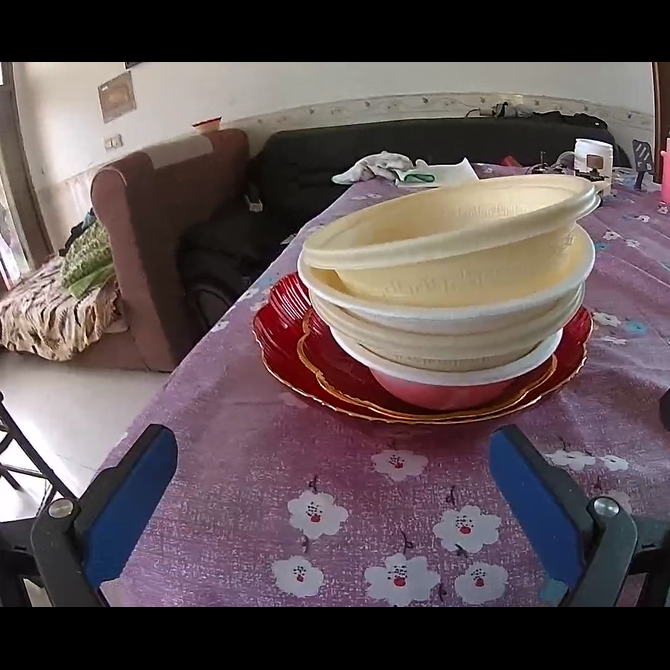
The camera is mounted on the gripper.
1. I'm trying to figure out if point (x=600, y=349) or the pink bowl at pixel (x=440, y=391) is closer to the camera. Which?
The pink bowl at pixel (x=440, y=391) sits closer.
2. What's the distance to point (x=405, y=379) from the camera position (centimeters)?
The camera is 15.6 cm from point (x=405, y=379).
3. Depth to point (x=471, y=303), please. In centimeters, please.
Around 12.6 cm.
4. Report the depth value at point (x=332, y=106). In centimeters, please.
It's about 169.1 cm away.
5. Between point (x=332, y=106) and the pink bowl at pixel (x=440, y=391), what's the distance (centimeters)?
Close to 195.7 cm.
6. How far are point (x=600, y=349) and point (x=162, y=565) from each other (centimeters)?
29.3 cm or so.
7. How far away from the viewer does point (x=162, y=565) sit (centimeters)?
13.3 cm, roughly.
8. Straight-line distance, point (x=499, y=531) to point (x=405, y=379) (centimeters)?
That's roughly 7.9 cm.
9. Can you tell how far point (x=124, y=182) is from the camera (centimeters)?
Approximately 104.1 cm.
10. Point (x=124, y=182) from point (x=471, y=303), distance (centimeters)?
It's about 129.4 cm.
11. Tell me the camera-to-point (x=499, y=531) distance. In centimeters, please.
12.8 cm, roughly.
